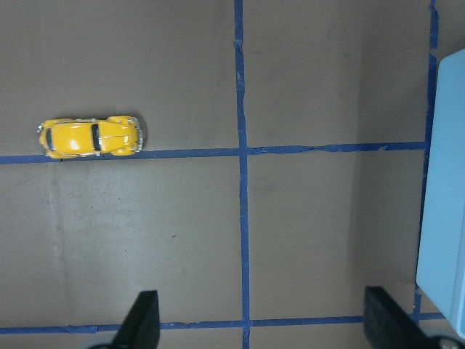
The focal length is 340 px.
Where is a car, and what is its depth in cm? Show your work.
Pixel: (91, 137)
Opposite edges: (38, 140), (144, 134)
Apparent size = √((144 - 38)² + (140 - 134)²) = 106 px
True size ≈ 12.9 cm
Depth = focal length · true size / apparent size = 340 · 12.9 / 106 = 41.4 cm
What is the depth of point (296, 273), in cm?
45.8
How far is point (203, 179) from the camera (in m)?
0.43
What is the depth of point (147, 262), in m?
0.45
